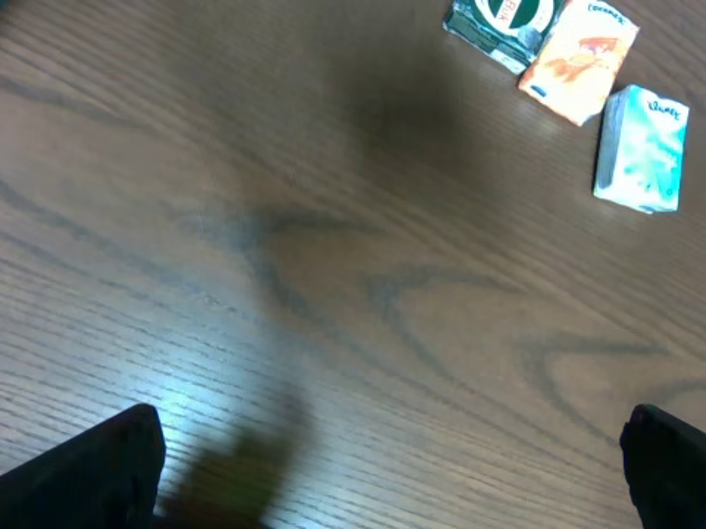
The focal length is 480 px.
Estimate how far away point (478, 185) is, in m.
0.31
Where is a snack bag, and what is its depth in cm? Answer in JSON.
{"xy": [569, 75], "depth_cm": 30.1}
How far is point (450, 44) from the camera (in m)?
0.31
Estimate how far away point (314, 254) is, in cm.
27.7
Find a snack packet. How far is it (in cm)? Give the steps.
Position in the image: (639, 175)
Edge pixels: (634, 207), (651, 91)
Size in the image = √((651 - 634)² + (207 - 91)²) = 117 px
Real size ≈ 7.7 cm
Depth = focal length × real size / size in the image = 480 × 7.7 / 117 = 31.6 cm
